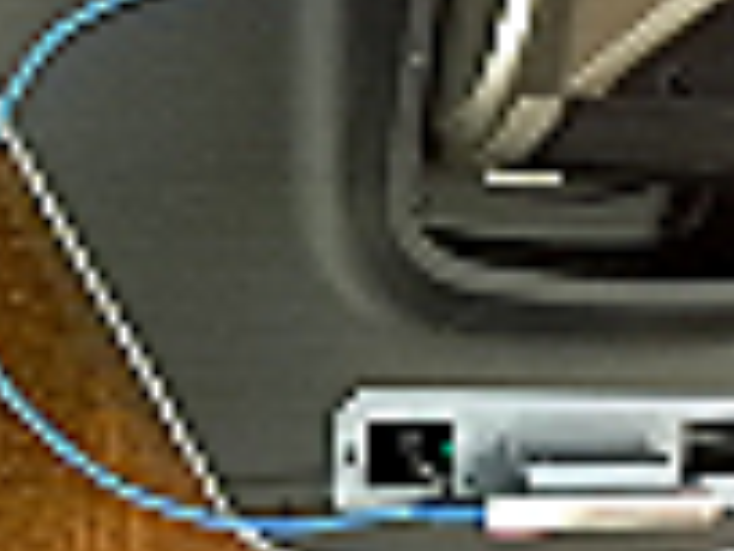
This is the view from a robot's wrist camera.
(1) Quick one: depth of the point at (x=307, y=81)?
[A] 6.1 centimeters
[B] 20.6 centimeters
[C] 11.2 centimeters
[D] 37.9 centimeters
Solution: [D] 37.9 centimeters
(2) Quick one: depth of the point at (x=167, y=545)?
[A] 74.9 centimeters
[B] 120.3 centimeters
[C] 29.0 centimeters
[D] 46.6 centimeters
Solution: [A] 74.9 centimeters
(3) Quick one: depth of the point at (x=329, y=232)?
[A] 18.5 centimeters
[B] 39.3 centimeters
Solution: [B] 39.3 centimeters
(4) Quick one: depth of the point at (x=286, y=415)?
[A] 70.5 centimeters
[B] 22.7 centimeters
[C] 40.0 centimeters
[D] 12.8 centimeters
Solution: [C] 40.0 centimeters
